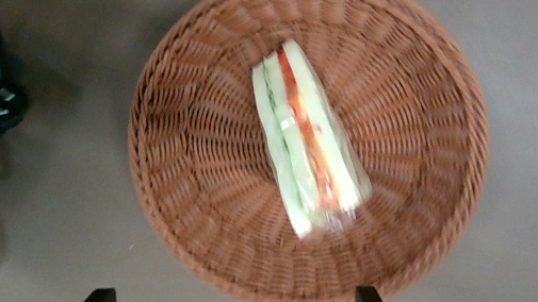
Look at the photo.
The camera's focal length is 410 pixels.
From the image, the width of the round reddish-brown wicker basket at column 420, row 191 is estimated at 29.2cm.
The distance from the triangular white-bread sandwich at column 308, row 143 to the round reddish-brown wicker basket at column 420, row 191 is 14.8cm.
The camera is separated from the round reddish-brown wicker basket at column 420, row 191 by 37.9cm.
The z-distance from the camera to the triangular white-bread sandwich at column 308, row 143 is 28.7cm.
